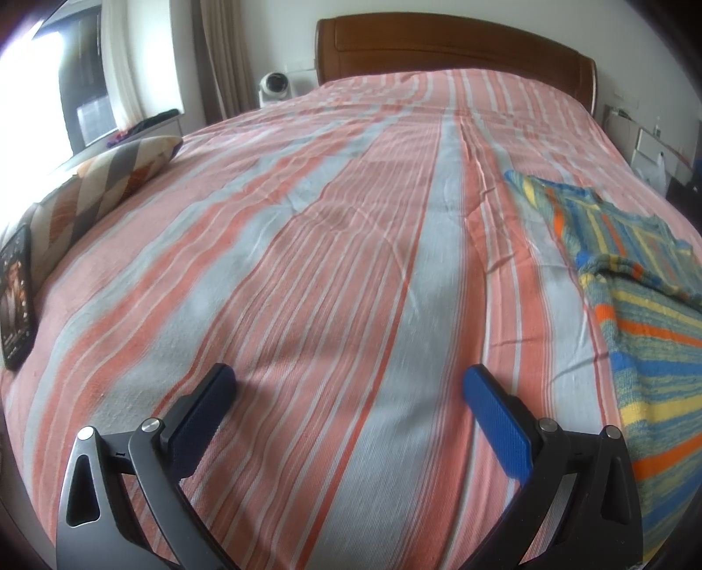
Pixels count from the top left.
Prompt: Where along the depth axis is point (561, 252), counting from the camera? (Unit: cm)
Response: 13.6 cm

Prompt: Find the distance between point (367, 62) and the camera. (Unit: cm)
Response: 114.6 cm

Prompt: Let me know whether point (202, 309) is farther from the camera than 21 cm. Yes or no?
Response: No

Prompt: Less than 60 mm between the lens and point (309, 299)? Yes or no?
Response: No

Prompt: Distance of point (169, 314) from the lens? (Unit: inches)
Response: 4.4 in

